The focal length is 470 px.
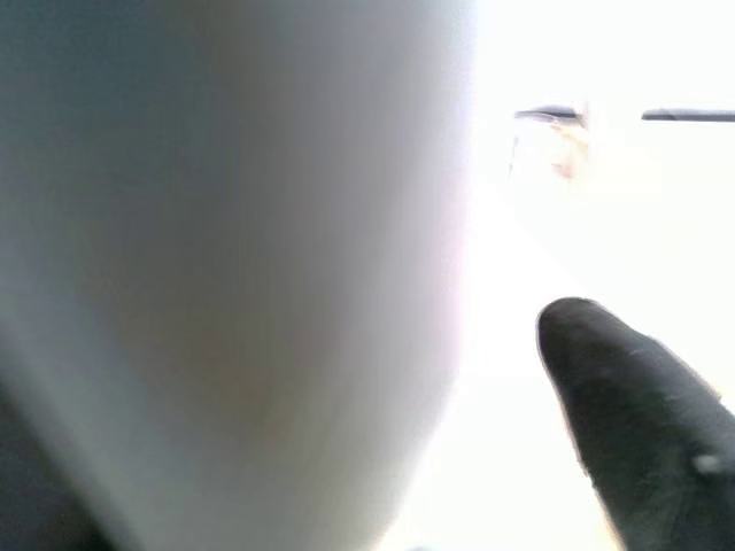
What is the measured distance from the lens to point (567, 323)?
0.081 metres

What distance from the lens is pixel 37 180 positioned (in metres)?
0.079

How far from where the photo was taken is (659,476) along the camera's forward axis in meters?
0.065

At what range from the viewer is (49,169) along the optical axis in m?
0.080

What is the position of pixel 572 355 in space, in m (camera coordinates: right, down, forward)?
(0.034, 0.014, 0.078)

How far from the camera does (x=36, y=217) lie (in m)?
0.080

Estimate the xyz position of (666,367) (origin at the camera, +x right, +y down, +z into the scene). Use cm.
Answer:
(4.6, 1.5, 7.2)

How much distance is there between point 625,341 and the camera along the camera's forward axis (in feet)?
0.250

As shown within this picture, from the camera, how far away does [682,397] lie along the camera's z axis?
6.8cm

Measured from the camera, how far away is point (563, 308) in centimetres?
8.2

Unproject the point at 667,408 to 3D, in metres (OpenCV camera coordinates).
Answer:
(0.044, 0.020, 0.069)

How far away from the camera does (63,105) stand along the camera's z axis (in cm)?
8.0
